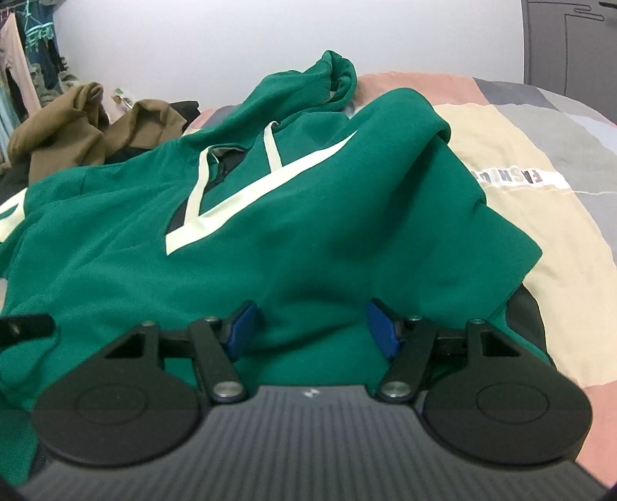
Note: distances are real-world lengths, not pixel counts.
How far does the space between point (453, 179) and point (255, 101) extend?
0.874 feet

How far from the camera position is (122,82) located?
1.392 metres

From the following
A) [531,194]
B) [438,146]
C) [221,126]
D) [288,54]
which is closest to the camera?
[438,146]

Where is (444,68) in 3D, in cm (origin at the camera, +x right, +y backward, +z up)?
(65.8, -115.3, 88.1)

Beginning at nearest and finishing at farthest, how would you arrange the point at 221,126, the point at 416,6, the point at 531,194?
1. the point at 531,194
2. the point at 221,126
3. the point at 416,6

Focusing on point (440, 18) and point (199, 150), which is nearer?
point (199, 150)

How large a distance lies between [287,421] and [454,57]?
159.4 cm

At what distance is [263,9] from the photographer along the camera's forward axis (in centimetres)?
108.5

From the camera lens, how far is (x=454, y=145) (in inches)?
10.77

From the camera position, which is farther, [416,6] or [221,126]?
[416,6]

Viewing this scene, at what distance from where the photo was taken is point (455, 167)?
146 mm

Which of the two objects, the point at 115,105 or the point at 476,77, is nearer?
the point at 476,77

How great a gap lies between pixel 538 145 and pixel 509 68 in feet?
4.459

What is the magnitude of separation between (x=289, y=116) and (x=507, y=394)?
1.143 feet

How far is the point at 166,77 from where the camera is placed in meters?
1.382

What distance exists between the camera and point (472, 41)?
1.012 metres

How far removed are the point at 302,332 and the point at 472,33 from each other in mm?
1589

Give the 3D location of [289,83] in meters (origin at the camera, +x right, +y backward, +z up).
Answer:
(-0.033, -0.335, 0.208)

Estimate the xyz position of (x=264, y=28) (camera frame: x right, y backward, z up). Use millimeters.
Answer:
(-256, -1161, 1096)

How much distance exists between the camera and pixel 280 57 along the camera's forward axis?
4.170ft

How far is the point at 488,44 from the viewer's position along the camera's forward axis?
3.262 feet

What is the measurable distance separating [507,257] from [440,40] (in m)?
1.471

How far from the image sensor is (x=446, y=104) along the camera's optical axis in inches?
14.62
